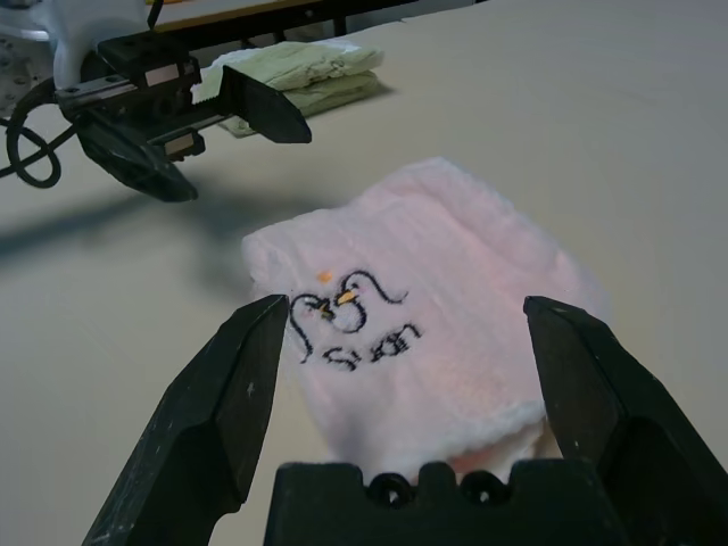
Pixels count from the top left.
Compute the depth of the spot at column 656, row 334 in camera coordinates. Roughly is fine.
213 mm
How far are the spot at column 472, row 157 and the spot at column 669, row 206 from each other? Roughly is fine.
142 mm
What's the depth to the spot at column 380, row 116? Roughly is fine.
441 mm
Need the farther of the spot at column 692, row 183 and the spot at column 126, row 150 from the camera.
the spot at column 692, row 183
How far into the scene is the spot at column 472, row 157, counting from the camera? Roughly is fine.
362 mm
Tell me the distance from the camera to the spot at column 669, row 206. Roughly is fine.
293 mm
Tell me how far into the scene the spot at column 155, row 137 sits, measured from the camera. Roughly is fine.
251 mm
